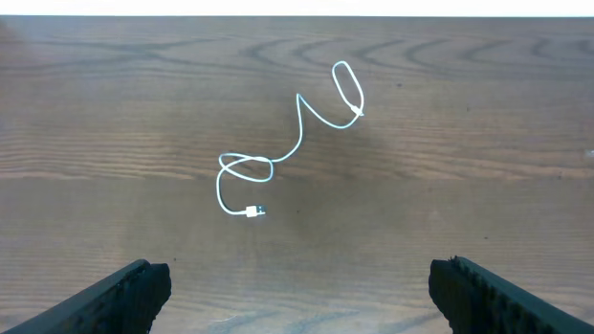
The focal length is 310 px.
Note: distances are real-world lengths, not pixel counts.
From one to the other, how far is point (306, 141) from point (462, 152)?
0.244m

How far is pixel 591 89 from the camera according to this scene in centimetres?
53.0

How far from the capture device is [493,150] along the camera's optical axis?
481 mm

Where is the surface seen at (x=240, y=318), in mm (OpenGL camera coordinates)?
(-70, -188, -384)

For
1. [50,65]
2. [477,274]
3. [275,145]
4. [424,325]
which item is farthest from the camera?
[50,65]

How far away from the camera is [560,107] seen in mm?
515

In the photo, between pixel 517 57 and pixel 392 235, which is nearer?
pixel 392 235

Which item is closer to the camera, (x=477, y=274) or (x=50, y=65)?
(x=477, y=274)

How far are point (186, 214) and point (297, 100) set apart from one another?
0.834 ft

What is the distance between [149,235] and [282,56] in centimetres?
37.0

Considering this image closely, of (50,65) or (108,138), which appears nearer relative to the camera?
(108,138)

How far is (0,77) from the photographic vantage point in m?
0.551

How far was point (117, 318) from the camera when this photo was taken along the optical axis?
76 mm

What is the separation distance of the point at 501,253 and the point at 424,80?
11.87 inches

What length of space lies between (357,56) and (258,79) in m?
0.184

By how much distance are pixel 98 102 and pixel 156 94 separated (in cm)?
9.8

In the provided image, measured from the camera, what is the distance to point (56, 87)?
0.540 metres

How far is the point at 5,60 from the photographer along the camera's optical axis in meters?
0.566

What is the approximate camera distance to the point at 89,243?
0.425 m

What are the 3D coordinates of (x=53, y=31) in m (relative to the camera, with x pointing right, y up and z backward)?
(-0.470, 0.262, -0.598)

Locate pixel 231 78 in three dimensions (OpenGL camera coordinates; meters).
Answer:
(-0.114, 0.154, -0.544)

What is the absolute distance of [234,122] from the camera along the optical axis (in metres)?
0.506

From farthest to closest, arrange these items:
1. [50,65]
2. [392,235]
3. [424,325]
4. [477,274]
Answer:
[50,65] → [392,235] → [424,325] → [477,274]
